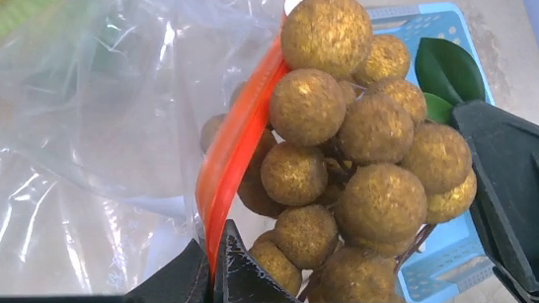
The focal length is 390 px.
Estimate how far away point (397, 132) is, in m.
0.120
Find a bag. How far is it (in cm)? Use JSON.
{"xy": [71, 155], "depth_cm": 33.4}
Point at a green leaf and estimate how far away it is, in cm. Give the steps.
Position in the image: (448, 73)
Edge pixels: (442, 38), (454, 104)
Size in the image = sqrt((454 - 442)^2 + (104 - 38)^2) = 67 px
Real size ≈ 3.1 cm
Depth = focal length * real size / size in the image = 390 * 3.1 / 67 = 18.0 cm
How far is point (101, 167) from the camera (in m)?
0.338
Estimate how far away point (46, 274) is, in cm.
31.7
